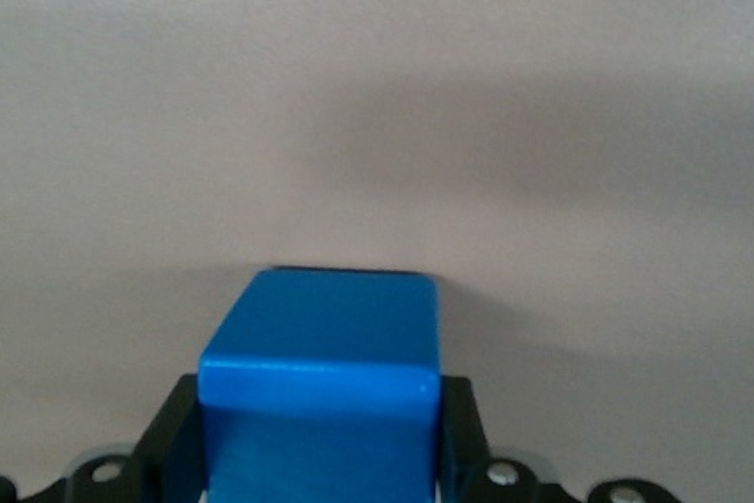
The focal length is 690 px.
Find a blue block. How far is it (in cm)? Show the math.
Position in the image: (321, 367)
Endpoints: (202, 415), (436, 424)
Span in the image = sqrt((436 - 202)^2 + (424 - 415)^2) = 234 px
Real span: about 4.8 cm
Distance from the camera = focal length * real span / span in the image = 690 * 4.8 / 234 = 14.2 cm
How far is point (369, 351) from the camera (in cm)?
14.3
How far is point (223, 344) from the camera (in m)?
0.144
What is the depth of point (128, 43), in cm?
17.6
